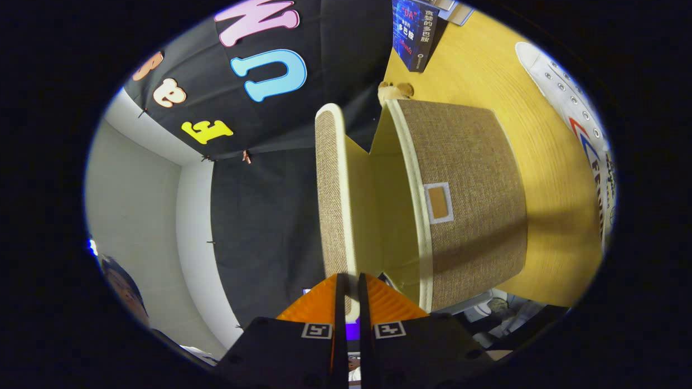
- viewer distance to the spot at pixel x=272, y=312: 37 inches
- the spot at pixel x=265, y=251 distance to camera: 42 inches
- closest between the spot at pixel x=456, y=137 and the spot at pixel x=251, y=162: the spot at pixel x=456, y=137
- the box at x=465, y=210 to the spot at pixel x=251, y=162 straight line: 54 inches
